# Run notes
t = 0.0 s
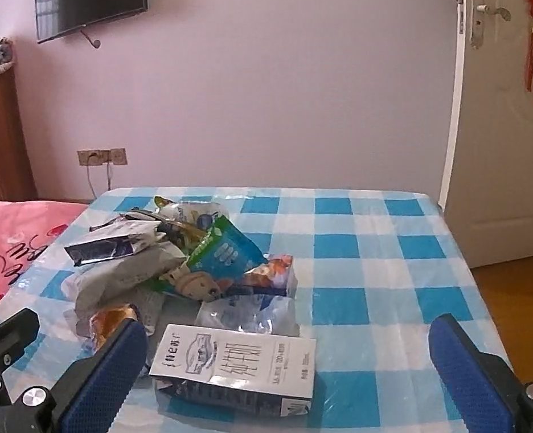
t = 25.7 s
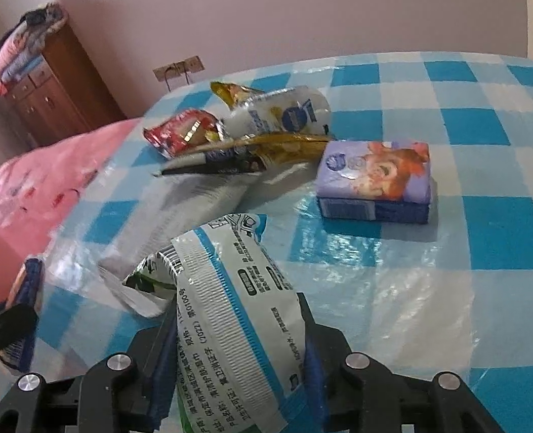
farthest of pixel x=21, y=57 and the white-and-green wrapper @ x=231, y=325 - pixel x=21, y=57
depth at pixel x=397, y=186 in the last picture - 17.5 cm
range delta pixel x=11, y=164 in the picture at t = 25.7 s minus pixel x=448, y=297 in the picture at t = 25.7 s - 102.9 cm
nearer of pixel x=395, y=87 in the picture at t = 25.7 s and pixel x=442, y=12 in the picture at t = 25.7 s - pixel x=395, y=87 in the picture at t = 25.7 s
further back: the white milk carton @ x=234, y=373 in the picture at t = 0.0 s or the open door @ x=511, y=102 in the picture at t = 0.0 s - the open door
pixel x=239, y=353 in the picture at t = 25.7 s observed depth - 8.9 cm
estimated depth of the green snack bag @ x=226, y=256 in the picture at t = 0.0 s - 34.1 cm
